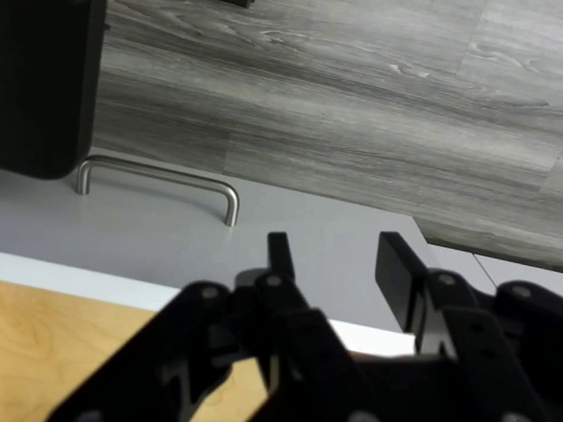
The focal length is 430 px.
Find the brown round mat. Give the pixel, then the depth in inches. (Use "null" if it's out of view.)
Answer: null
Can the camera see the metal bar handle right now?
Answer: yes
